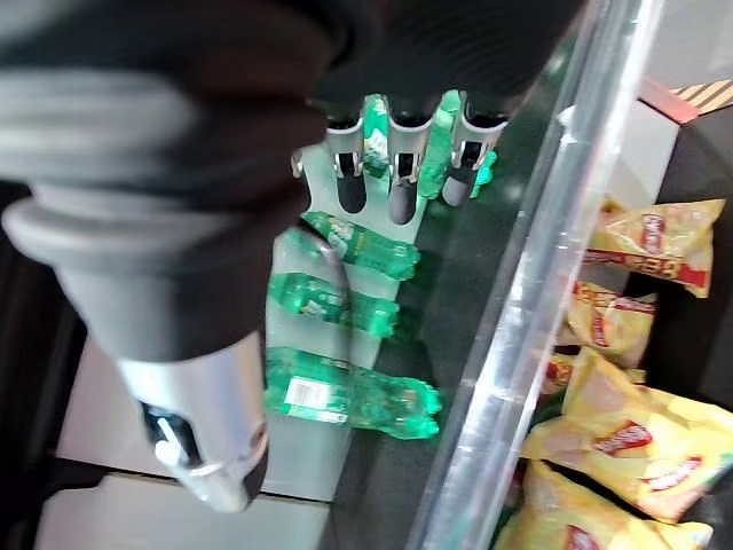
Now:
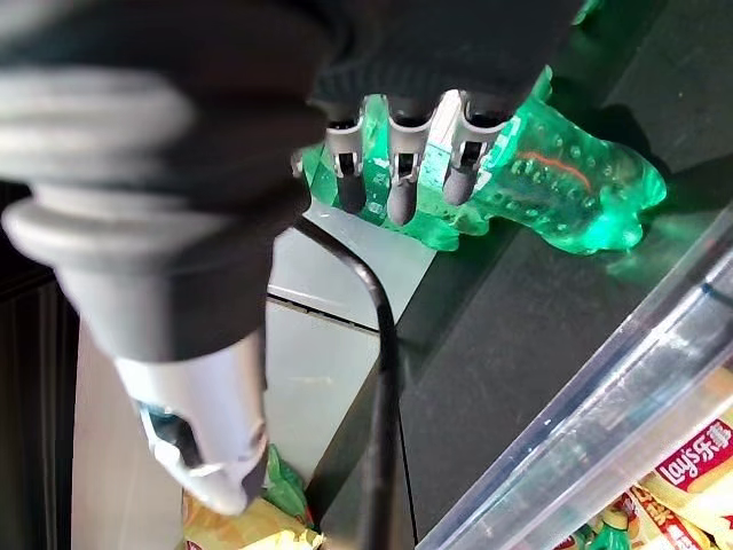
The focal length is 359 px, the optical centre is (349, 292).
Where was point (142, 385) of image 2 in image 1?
on the gripper
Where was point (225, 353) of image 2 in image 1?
on the gripper
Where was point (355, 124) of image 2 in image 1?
on the gripper
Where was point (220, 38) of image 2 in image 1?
on the gripper
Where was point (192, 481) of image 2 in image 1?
on the gripper
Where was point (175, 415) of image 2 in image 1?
on the gripper
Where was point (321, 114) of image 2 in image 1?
on the gripper
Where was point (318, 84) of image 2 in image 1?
on the gripper
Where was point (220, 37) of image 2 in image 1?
on the gripper
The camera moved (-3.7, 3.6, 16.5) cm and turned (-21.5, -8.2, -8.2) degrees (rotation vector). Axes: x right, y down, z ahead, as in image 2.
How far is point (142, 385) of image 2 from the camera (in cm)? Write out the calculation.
Same point in image 1: it moves with the camera, so can't triangulate
Depth by eye ≈ 6.4 cm
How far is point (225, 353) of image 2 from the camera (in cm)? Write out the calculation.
Same point in image 1: it moves with the camera, so can't triangulate
Depth by eye ≈ 6.5 cm
